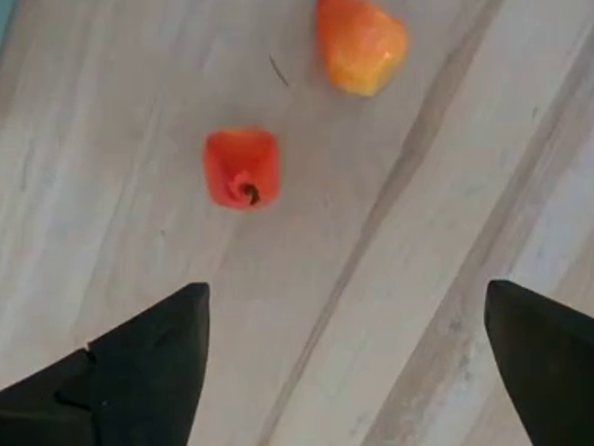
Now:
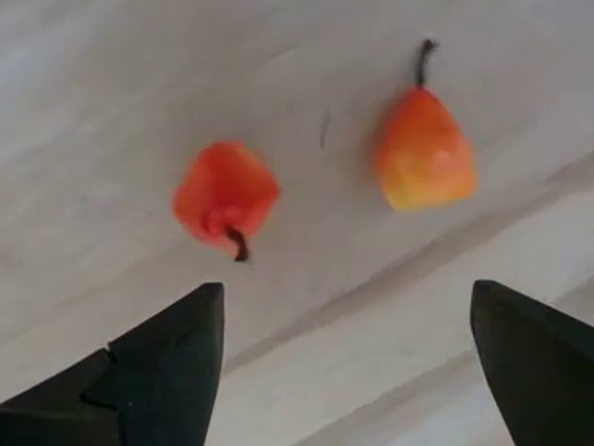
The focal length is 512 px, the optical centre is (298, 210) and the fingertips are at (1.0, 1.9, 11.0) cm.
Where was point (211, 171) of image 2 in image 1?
[215, 157]
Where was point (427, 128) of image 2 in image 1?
[344, 19]
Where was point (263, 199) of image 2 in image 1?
[264, 152]
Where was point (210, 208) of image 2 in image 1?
[227, 182]
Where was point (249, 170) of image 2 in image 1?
[238, 140]
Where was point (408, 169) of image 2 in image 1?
[347, 61]
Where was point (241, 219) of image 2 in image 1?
[253, 176]
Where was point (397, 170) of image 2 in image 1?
[342, 68]
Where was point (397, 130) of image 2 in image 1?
[325, 35]
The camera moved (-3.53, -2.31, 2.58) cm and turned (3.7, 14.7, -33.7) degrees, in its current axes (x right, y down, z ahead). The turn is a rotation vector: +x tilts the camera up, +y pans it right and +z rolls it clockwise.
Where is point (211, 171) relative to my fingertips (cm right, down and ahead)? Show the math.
In image 1: (215, 157)
Lens distortion: small
Without the rotation = (215, 157) rotated by (-3.7, -14.7, 33.7) degrees = (118, 108)
Disparity in x = 118 - 211 = -93 px
Pixels from centre = 118 - 298 = -180 px
Depth = (focal length * move right - pixels from centre * move ahead) / disparity = (512 * (-3.53) - (-180) * 2.58) / (-93) = (-1807.36 - (-464.4)) / (-93) = -1342.96 / (-93) = 14.4 cm
Right of the camera = (x - centre x) * depth / focal length = (211 - 298) * 14.4 / 512 = -2.4 cm
Down from the camera = (y - centre y) * depth / focal length = (171 - 210) * 14.4 / 512 = -1.1 cm
From the fingertips = (right, down, depth) - fingertips = (-2.4, -1.1, 14.4) - (1.0, 1.9, 11.0) = (-3.4, -3.0, 3.4) cm
Is that point where the fingertips would close? no
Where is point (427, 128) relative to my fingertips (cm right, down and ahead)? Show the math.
In image 1: (344, 19)
Lens distortion: small
Without the rotation = (344, 19) rotated by (-3.7, -14.7, 33.7) degrees = (306, 75)
Disparity in x = 306 - 427 = -121 px
Pixels from centre = 306 - 298 = 8 px
Depth = (focal length * move right - pixels from centre * move ahead) / disparity = (512 * (-3.53) - 8 * 2.58) / (-121) = (-1807.36 - 20.64) / (-121) = -1828 / (-121) = 15.1 cm
Right of the camera = (x - centre x) * depth / focal length = (427 - 298) * 15.1 / 512 = 3.8 cm
Down from the camera = (y - centre y) * depth / focal length = (128 - 210) * 15.1 / 512 = -2.4 cm
From the fingertips = (right, down, depth) - fingertips = (3.8, -2.4, 15.1) - (1.0, 1.9, 11.0) = (2.8, -4.3, 4.1) cm
Is that point where the fingertips would close? no
